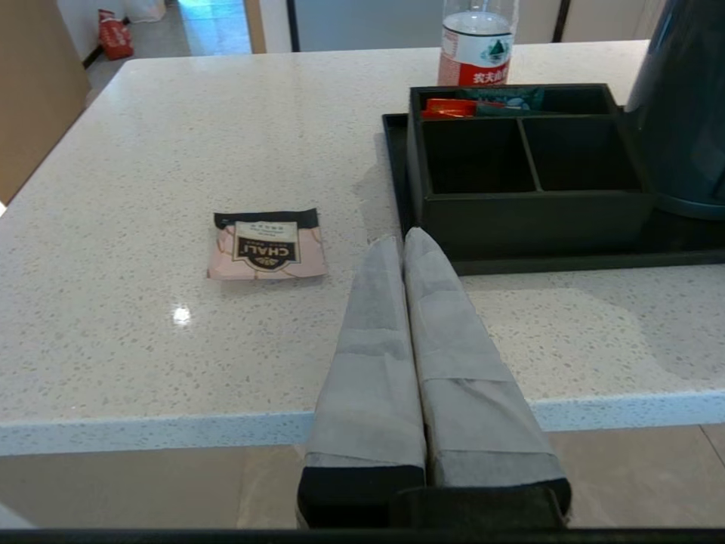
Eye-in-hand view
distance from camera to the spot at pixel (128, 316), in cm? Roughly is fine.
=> 35
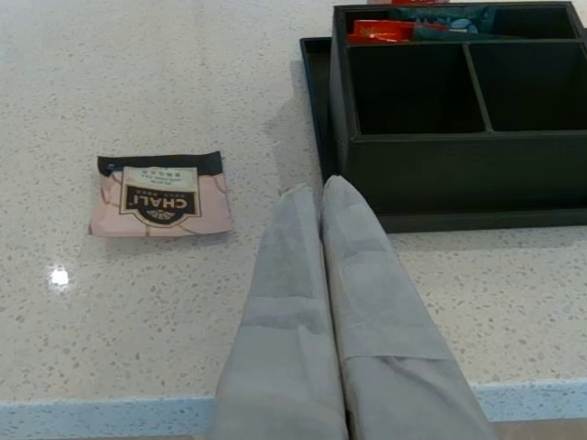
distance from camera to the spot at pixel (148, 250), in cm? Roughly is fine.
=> 36
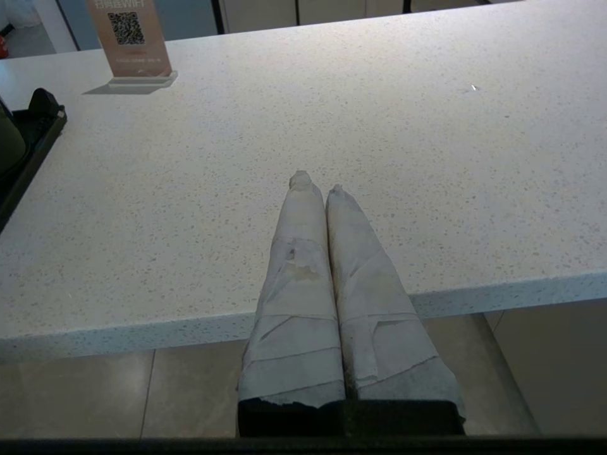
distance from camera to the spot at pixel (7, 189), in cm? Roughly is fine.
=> 41
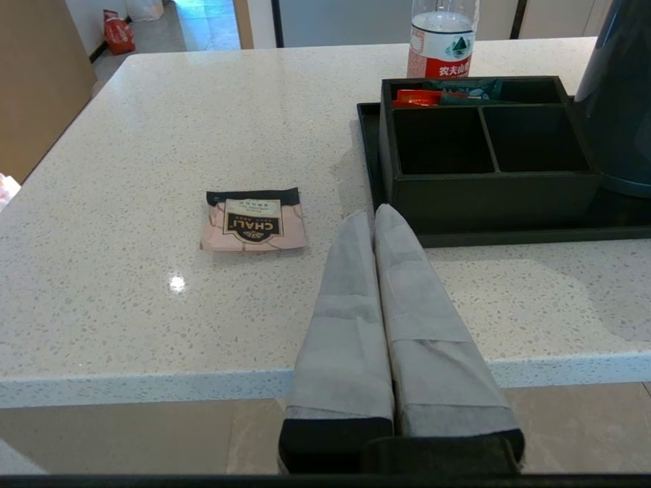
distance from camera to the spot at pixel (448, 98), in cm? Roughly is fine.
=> 40
